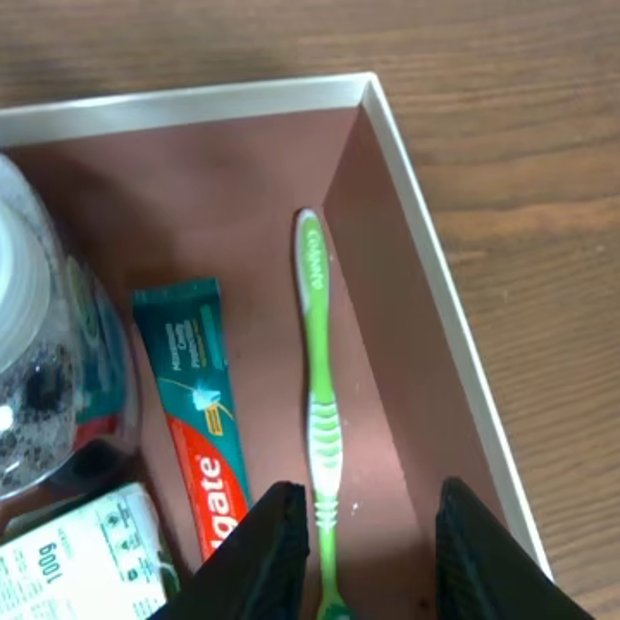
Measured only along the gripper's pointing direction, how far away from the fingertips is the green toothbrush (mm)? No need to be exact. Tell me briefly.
155 mm from the fingertips.
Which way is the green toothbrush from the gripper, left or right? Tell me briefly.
I'd say left.
